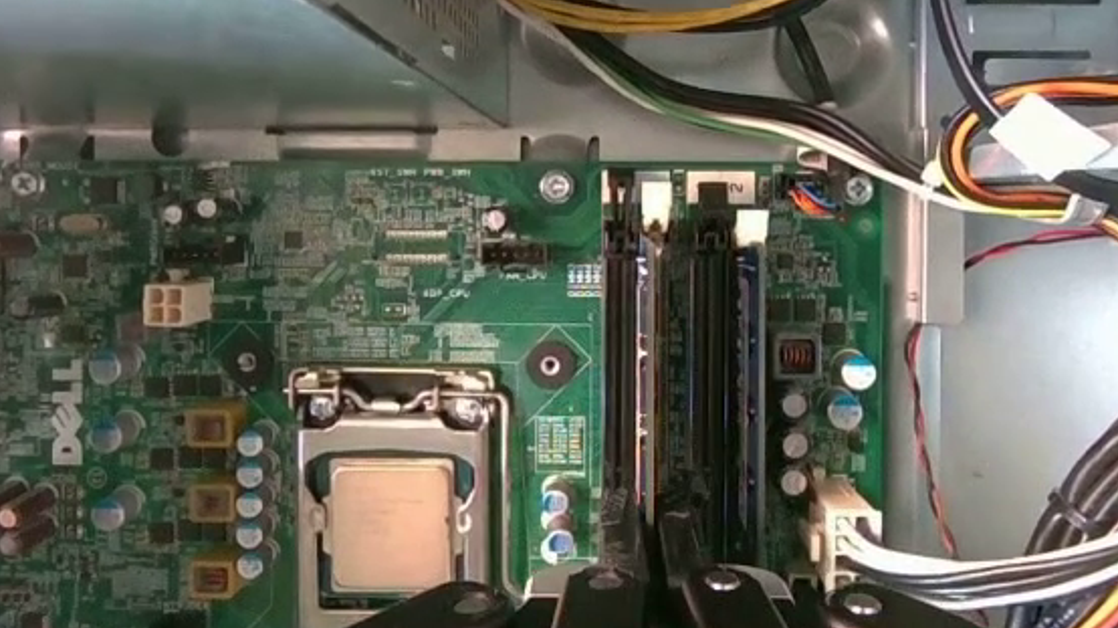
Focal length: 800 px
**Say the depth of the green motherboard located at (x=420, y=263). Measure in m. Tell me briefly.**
Roughly 0.196 m.

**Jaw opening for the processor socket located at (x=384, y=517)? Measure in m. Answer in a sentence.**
It's about 0.030 m across.

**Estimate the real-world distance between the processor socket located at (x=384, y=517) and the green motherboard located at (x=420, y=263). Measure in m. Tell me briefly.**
~0.061 m

